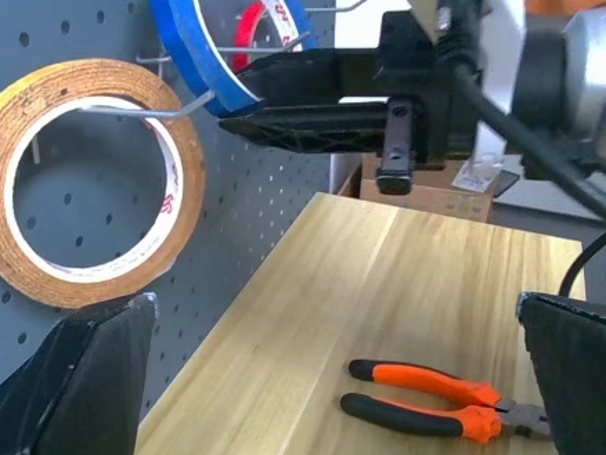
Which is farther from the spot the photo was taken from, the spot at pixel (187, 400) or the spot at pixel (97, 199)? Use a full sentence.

Of the spot at pixel (187, 400) and the spot at pixel (97, 199), the one sitting further away is the spot at pixel (187, 400).

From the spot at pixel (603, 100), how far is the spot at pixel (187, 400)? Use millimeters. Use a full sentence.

The spot at pixel (603, 100) and the spot at pixel (187, 400) are 296 mm apart.

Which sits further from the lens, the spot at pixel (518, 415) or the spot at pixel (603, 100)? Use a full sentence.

Checking the spot at pixel (603, 100) against the spot at pixel (518, 415), the farther from the camera turns out to be the spot at pixel (518, 415).

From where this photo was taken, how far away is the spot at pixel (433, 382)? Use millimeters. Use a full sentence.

The scene depth at the spot at pixel (433, 382) is 369 mm.

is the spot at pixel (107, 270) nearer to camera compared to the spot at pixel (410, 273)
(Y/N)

Y

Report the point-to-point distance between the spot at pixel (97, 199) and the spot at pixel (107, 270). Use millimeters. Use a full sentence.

A straight line from the spot at pixel (97, 199) to the spot at pixel (107, 270) would be 37 mm long.

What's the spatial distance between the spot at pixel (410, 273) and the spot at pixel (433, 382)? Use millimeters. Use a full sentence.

Going straight from the spot at pixel (410, 273) to the spot at pixel (433, 382) covers 140 mm.

